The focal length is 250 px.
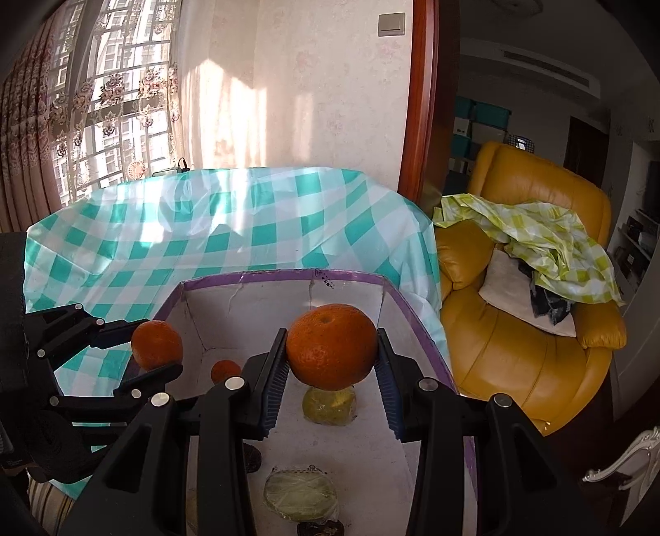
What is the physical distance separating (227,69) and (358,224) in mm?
1014

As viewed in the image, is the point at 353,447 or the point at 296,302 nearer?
the point at 353,447

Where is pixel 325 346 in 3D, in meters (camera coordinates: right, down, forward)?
(-0.003, 0.029, 0.096)

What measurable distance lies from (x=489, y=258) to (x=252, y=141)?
1.18m

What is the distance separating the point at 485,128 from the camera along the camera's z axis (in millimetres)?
2791

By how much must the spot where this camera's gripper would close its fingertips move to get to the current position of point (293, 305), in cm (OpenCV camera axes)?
(-4.7, 0.2, 17.3)

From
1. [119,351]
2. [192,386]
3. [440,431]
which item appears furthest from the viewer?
[119,351]

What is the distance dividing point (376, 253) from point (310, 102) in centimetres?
73.3

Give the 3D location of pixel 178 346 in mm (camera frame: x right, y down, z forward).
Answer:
(-117, 55, 163)

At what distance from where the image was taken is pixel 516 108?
8.030ft

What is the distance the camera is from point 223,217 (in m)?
0.57

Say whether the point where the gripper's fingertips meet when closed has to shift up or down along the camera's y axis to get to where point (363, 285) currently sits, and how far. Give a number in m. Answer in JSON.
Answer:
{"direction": "up", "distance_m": 0.023}

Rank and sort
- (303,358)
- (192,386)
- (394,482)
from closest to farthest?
1. (303,358)
2. (394,482)
3. (192,386)

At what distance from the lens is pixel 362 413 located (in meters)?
0.26

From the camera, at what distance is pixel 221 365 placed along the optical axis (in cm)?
26.1

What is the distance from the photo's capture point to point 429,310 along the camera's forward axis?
28.5cm

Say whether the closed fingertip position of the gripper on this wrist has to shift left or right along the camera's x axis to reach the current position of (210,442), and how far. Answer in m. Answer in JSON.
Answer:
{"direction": "left", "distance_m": 0.032}

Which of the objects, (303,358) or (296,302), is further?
(296,302)

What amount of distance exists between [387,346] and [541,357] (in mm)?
813

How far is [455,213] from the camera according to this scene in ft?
2.99

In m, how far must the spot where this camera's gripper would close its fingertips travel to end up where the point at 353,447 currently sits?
0.17

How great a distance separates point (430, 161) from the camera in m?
0.64

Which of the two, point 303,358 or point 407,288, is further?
point 407,288

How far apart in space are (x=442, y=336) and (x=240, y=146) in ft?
3.79

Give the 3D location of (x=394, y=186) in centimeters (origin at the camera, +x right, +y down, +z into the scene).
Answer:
(18.9, -26.2, 71.9)

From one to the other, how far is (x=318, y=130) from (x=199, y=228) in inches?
21.63

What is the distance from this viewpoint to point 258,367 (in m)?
0.09
